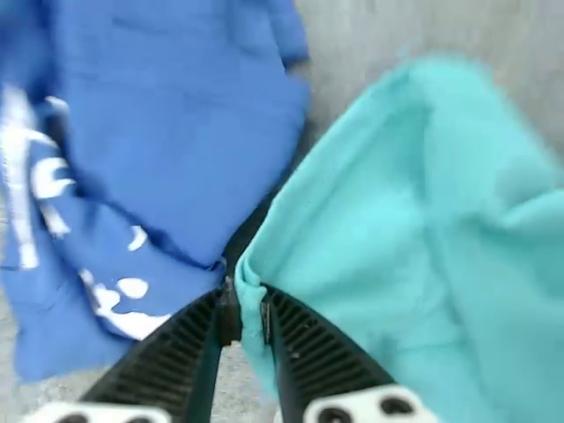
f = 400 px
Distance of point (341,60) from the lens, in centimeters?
Approximately 18.6 cm.
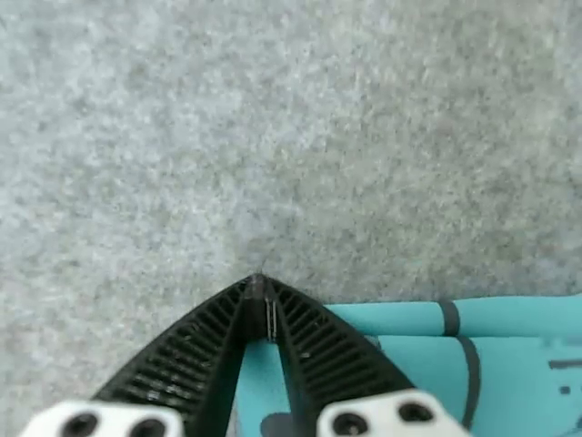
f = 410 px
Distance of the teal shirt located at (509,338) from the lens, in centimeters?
Approximately 12.3 cm.
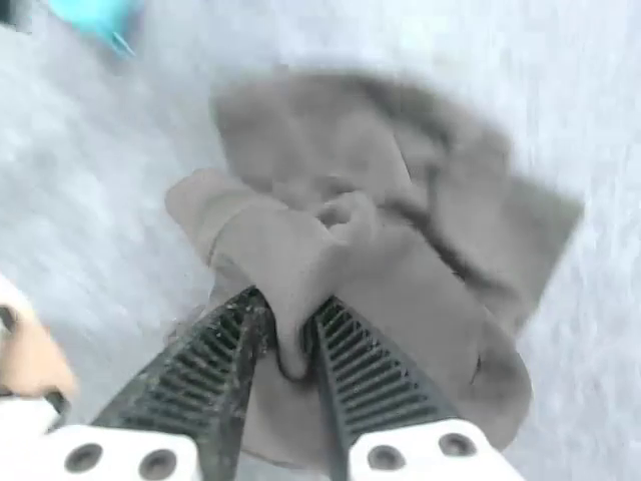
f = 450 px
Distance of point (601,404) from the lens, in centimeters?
Approximately 27.9 cm.
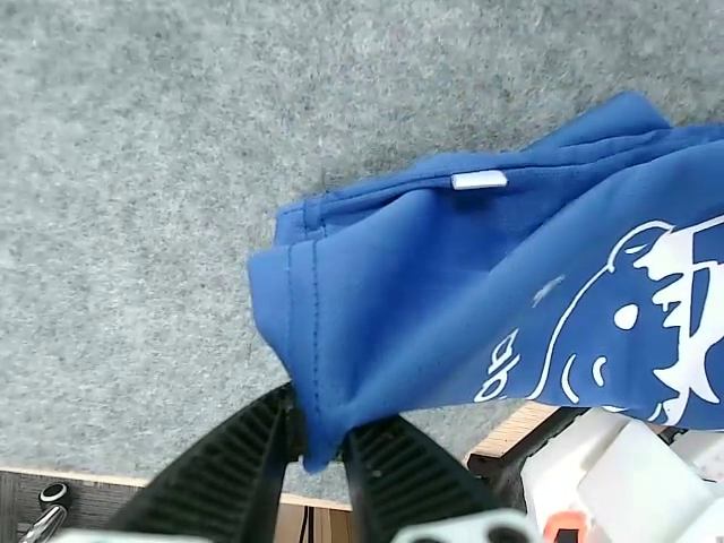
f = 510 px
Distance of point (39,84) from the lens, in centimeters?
Approximately 16.5 cm.
